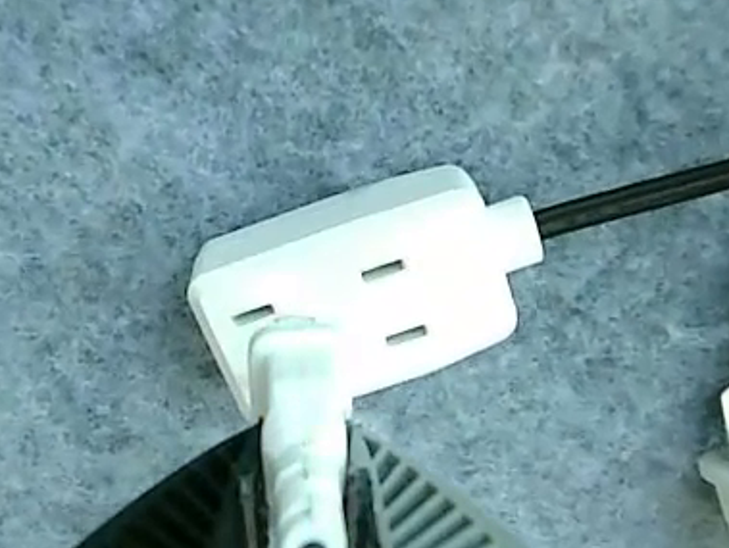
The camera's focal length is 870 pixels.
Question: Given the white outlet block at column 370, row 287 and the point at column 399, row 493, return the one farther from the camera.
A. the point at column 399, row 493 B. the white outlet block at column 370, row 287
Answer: B

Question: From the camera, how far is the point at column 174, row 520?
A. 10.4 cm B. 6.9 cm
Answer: A

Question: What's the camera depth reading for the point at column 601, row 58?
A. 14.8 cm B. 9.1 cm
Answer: A

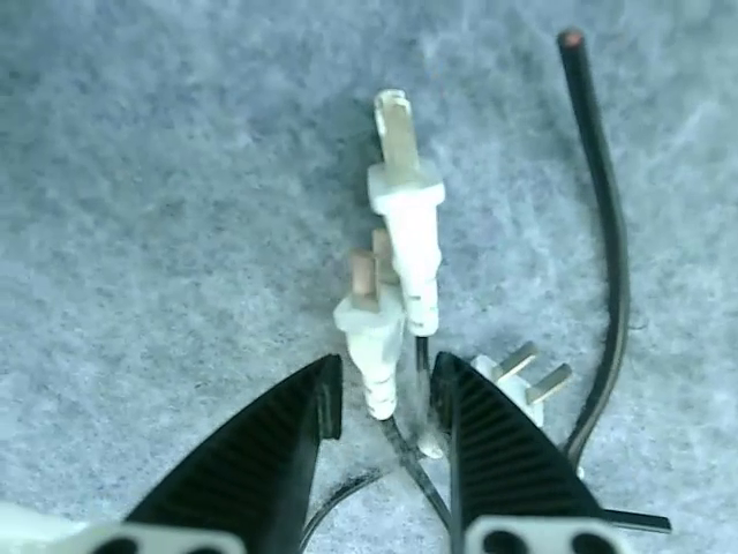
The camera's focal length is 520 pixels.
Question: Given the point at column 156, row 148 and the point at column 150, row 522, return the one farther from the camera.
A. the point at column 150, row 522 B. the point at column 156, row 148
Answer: B

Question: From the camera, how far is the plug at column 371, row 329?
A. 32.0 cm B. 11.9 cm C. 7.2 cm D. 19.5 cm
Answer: B

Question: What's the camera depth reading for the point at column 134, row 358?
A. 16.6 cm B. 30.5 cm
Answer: A

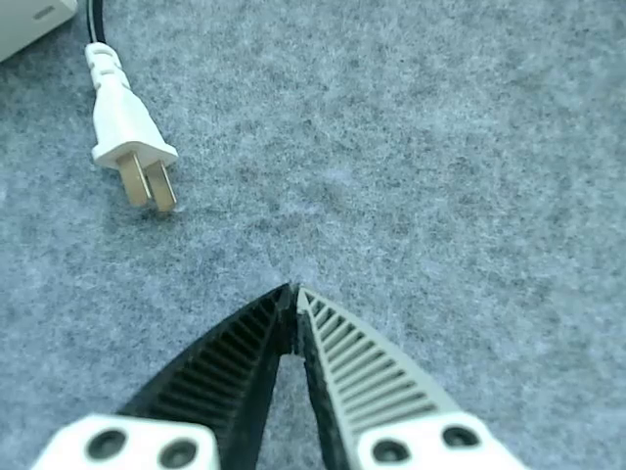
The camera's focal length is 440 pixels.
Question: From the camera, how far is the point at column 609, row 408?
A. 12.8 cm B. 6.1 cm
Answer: A

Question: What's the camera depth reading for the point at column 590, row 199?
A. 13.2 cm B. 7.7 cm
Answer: A

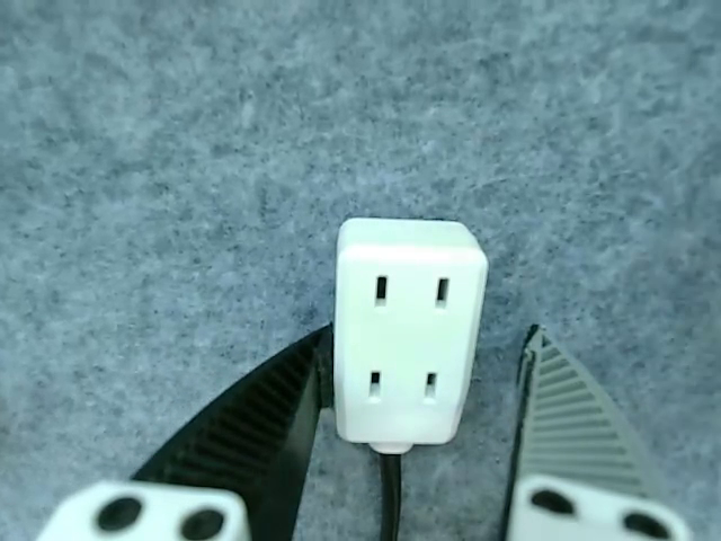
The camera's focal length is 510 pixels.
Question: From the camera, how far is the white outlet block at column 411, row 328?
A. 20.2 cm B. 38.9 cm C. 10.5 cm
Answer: C

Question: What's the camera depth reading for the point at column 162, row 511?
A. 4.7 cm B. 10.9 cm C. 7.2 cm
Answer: C

